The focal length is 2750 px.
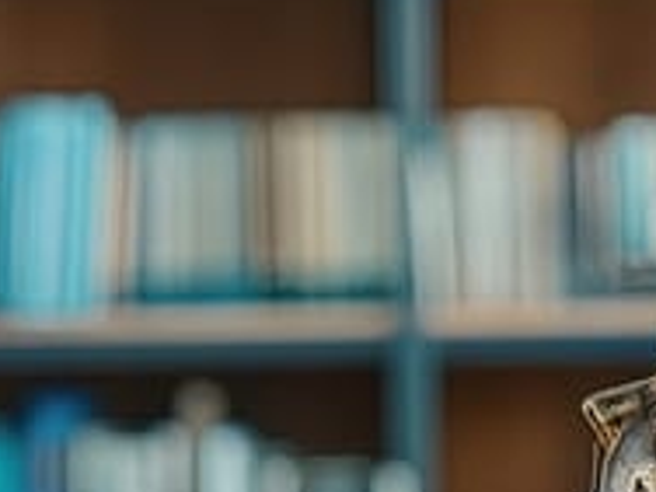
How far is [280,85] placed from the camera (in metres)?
3.26

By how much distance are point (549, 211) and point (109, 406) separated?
0.63 m

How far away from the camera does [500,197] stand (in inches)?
116

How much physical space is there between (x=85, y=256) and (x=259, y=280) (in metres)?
0.19

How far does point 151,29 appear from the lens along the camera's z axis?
10.8 ft

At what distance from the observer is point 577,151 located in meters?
2.98

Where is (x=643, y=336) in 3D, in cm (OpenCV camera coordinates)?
(33, 10, 290)

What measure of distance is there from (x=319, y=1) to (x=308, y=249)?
0.40 m

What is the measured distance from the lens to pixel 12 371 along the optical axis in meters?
3.27

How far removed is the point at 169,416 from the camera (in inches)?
129

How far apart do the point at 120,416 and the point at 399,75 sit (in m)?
0.62

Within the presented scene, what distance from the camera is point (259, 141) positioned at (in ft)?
9.83

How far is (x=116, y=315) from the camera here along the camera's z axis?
9.82 feet

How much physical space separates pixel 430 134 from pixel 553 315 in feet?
0.76

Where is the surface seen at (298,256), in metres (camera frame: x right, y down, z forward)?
(-0.03, 0.01, 2.98)

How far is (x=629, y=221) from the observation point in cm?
296

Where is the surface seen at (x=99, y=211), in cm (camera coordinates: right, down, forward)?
(-25, -4, 300)

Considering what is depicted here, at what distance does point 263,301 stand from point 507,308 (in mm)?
266
